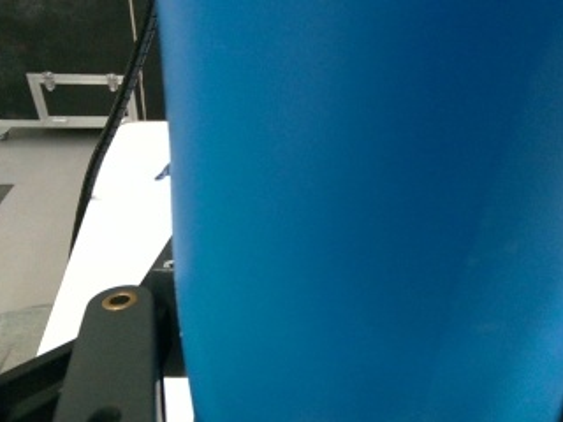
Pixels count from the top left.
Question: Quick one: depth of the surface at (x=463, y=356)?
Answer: The depth is 0.053 m.

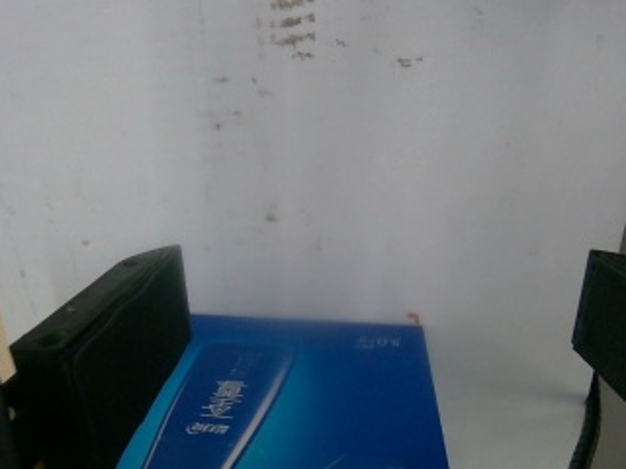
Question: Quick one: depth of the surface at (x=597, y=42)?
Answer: The depth is 0.260 m.

